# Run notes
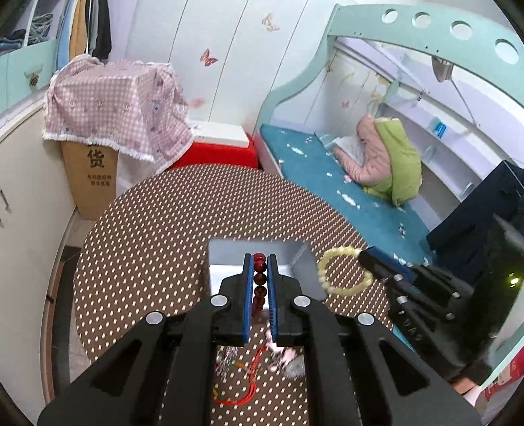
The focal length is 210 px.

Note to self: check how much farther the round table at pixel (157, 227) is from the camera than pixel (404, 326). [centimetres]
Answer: 21.6 centimetres behind.
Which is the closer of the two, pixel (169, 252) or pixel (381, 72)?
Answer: Should be pixel (169, 252).
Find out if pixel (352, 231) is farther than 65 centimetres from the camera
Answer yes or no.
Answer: No
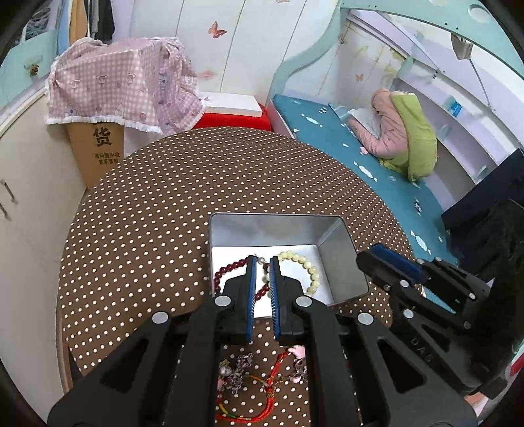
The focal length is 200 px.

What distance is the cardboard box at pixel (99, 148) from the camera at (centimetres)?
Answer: Somewhere near 69.8 centimetres.
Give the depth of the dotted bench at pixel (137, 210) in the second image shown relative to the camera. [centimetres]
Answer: Close to 22.7 centimetres.
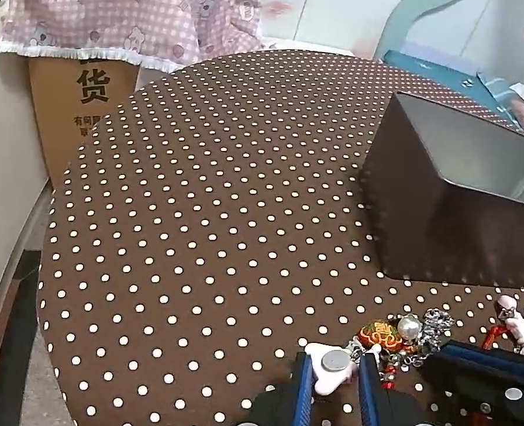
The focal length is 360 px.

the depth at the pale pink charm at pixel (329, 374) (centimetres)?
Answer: Depth: 12.0 centimetres.
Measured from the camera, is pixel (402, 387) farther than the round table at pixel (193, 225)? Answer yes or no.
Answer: No
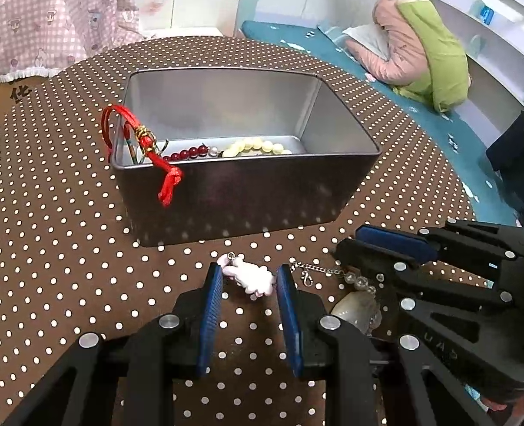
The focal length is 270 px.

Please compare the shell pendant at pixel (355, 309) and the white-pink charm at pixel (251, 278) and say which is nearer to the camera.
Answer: Pretty sure it's the white-pink charm.
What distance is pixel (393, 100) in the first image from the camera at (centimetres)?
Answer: It's 151.0 centimetres away.
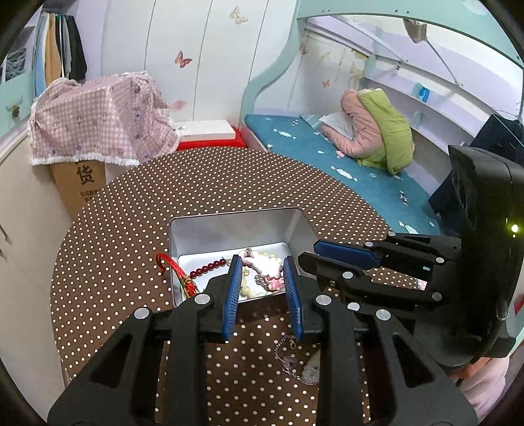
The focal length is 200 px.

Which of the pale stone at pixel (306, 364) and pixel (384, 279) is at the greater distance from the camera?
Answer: Pixel (384, 279) lies farther out.
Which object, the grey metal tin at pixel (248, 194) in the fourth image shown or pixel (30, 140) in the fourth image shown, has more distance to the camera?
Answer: Pixel (30, 140) in the fourth image shown, I'd say.
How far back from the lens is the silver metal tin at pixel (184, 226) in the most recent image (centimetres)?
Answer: The silver metal tin at pixel (184, 226) in the most recent image sits about 19.1 centimetres away.
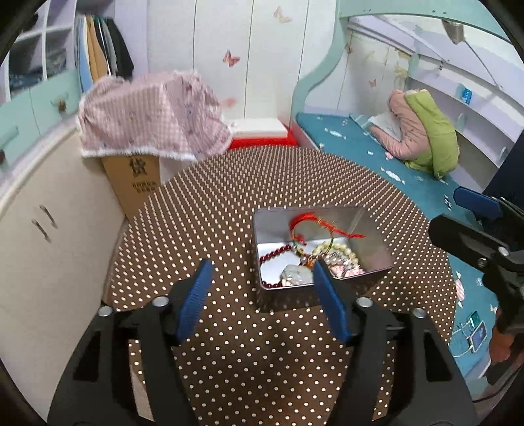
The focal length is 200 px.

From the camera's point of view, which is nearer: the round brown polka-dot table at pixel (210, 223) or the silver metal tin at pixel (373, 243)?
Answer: The silver metal tin is closer to the camera.
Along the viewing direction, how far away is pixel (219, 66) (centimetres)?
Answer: Looks like 115.0 centimetres.
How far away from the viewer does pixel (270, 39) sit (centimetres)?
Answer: The camera is 104.3 centimetres from pixel (270, 39).
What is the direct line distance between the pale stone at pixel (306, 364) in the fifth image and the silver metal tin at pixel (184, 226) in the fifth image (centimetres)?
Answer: Roughly 18.8 centimetres in a straight line.
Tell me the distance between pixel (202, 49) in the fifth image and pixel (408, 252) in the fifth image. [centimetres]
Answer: That's roughly 155.3 centimetres.
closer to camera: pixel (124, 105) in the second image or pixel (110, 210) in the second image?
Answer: pixel (110, 210) in the second image
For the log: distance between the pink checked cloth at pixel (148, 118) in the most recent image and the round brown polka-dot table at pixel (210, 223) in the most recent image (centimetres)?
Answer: Roughly 71.6 centimetres in a straight line.
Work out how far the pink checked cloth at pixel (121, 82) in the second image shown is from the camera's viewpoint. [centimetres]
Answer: Its depth is about 50.7 centimetres.
